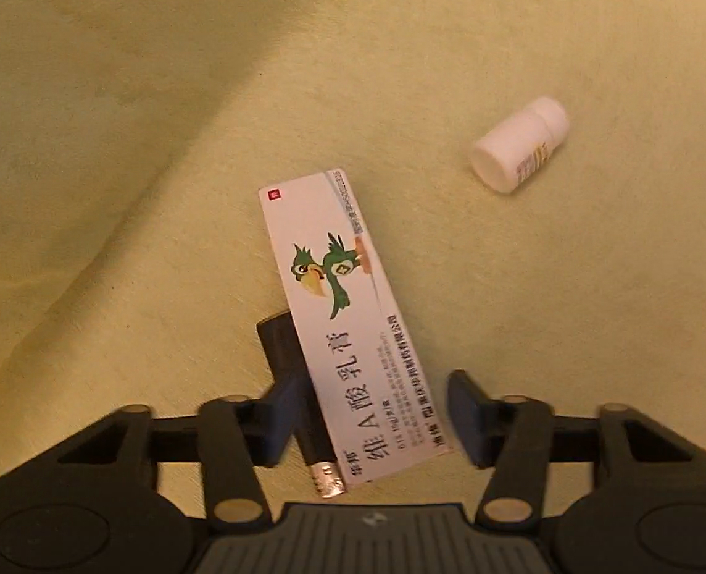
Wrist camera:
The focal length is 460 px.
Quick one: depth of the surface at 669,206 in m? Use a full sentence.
The camera sees the surface at 669,206 at a depth of 0.175m.

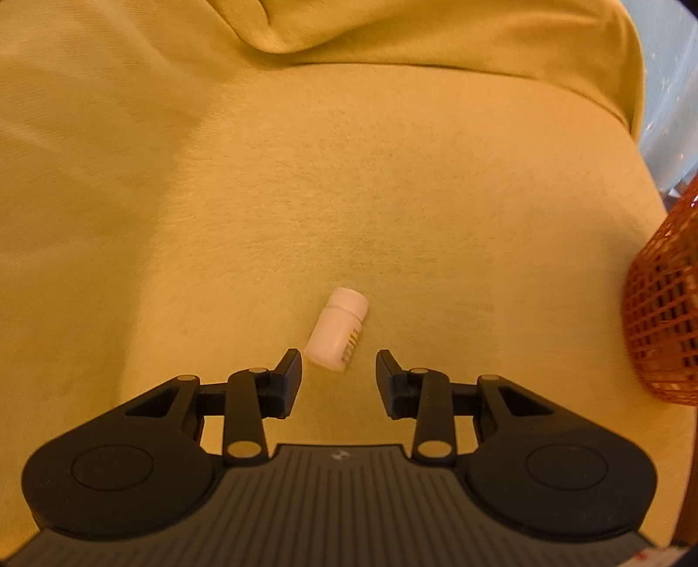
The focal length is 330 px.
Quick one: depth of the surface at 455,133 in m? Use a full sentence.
The camera sees the surface at 455,133 at a depth of 0.279m.

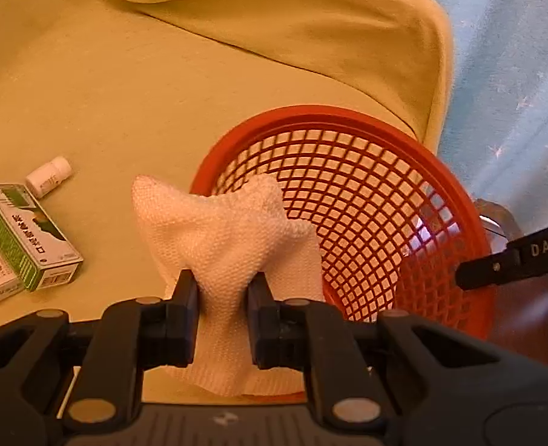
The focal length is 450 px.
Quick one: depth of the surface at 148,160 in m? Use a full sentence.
The camera sees the surface at 148,160 at a depth of 0.489m.

